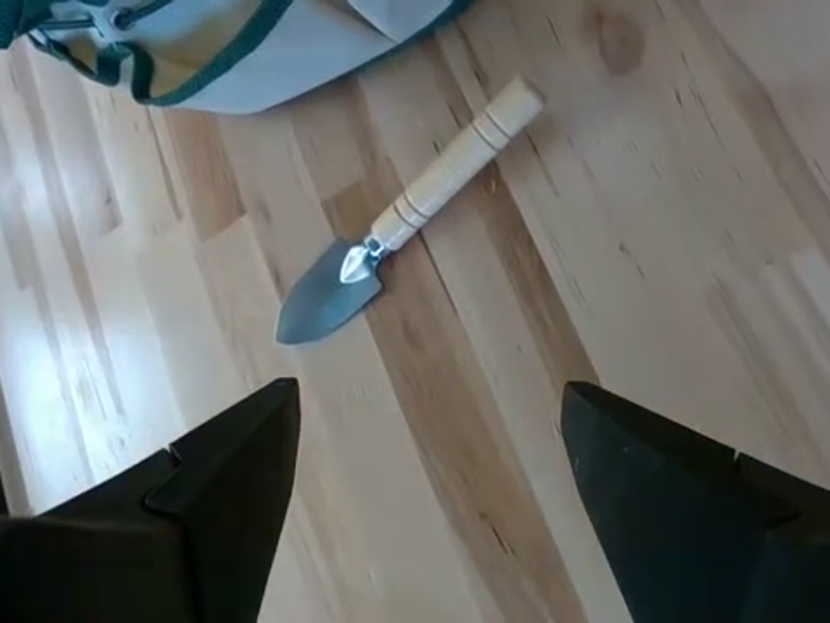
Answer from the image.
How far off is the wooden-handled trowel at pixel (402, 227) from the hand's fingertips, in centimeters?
15.9
